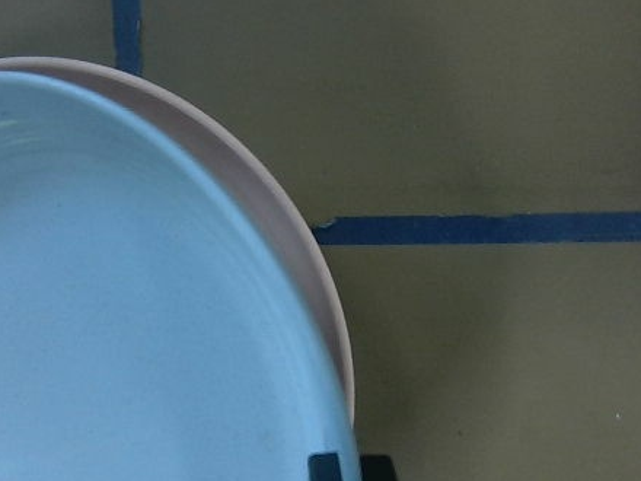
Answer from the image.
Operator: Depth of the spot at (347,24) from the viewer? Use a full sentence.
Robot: From the viewpoint of this photo, the spot at (347,24) is 22.6 cm away.
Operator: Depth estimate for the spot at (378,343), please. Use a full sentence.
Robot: Judging by eye, the spot at (378,343) is 23.6 cm from the camera.
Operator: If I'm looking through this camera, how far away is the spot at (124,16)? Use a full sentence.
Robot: The distance from the camera to the spot at (124,16) is 23.2 cm.
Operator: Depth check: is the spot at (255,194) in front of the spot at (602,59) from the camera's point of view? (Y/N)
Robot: Y
